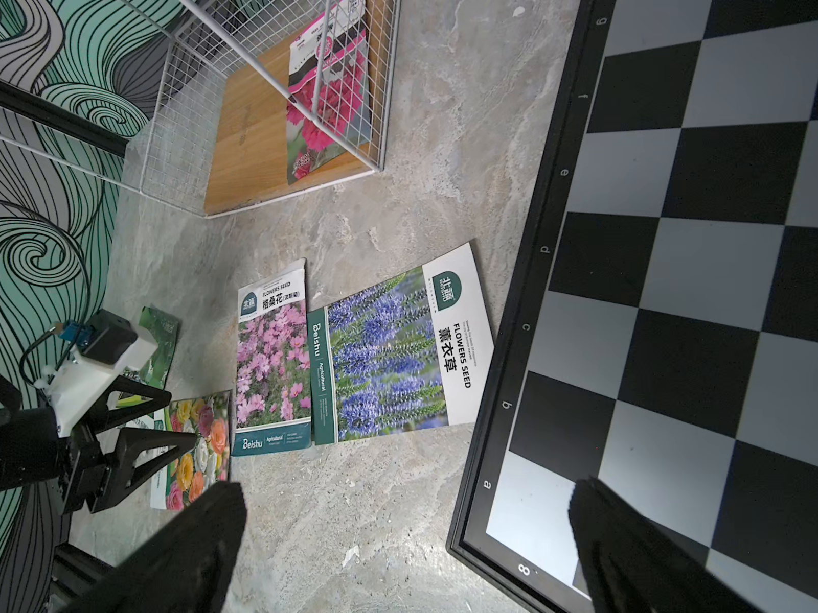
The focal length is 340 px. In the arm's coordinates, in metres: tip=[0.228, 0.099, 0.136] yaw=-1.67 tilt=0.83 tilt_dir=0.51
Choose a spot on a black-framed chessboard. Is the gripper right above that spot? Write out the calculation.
Black-framed chessboard: at (686, 377)
Where the gripper would land: (505, 440)
Gap right in the image ≈ 0.076 m
Gap up in the image ≈ 0.031 m
Image right, in the arm's axes = (cos(yaw), sin(yaw)) = (cos(-1.67), sin(-1.67)) = (-0.099, -0.995)
Image up, in the arm's axes = (-sin(yaw), cos(yaw)) = (0.995, -0.099)
Move = gap right × image right + gap up × image up = 0.076 × (-0.099, -0.995) + 0.031 × (0.995, -0.099) = (0.023, -0.079) m
Goal = tip + move = (0.228, 0.099) + (0.023, -0.079) = (0.251, 0.020) m
Distance to move = √(0.023² + (-0.079)²) = 0.082 m
Lined up (within 0.02 m)? 0.082 ≥ 0.02, so no
